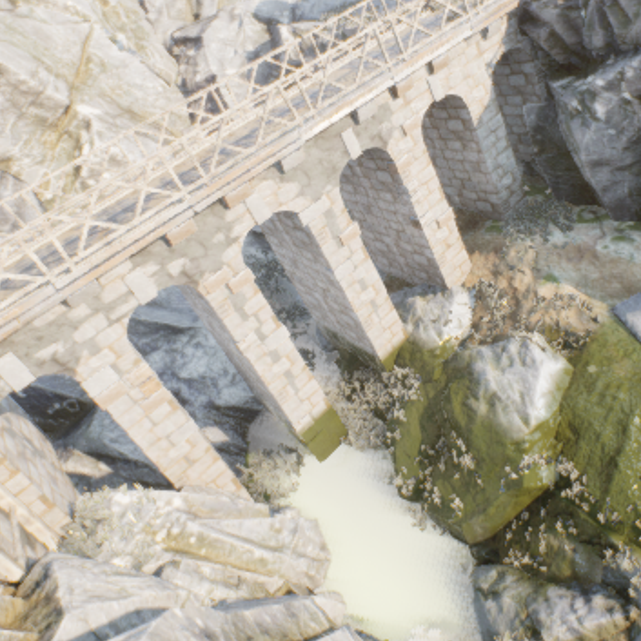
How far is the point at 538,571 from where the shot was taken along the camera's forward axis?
11764 millimetres

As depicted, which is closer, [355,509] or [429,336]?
[355,509]

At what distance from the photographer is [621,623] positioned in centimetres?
1021

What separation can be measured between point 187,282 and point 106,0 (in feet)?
79.5

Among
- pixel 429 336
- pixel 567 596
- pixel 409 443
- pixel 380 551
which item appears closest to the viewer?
pixel 567 596

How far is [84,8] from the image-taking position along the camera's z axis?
27.6m

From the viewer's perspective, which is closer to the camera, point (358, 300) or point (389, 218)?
point (358, 300)

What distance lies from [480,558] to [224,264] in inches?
335

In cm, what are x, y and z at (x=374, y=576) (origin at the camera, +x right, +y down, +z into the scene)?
(132, 559, 1385)

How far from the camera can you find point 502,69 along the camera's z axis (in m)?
17.6

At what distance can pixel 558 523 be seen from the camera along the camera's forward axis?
11715mm

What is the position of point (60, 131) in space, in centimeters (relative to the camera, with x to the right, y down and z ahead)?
(-1099, -824, 2540)

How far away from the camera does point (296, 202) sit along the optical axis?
1406 centimetres

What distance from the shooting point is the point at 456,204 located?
19.5m

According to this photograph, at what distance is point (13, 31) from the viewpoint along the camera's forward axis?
25165 mm

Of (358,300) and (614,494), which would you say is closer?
(614,494)

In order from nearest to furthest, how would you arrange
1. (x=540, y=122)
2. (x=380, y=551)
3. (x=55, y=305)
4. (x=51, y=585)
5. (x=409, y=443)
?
1. (x=51, y=585)
2. (x=55, y=305)
3. (x=380, y=551)
4. (x=409, y=443)
5. (x=540, y=122)

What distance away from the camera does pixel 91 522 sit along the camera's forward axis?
13468mm

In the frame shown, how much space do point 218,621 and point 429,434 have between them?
23.1ft

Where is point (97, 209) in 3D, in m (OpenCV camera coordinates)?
(-5.57, -2.91, 15.20)

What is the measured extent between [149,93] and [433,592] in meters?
25.2

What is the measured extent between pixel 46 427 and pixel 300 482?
285 inches

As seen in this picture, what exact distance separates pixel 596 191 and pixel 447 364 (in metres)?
6.63
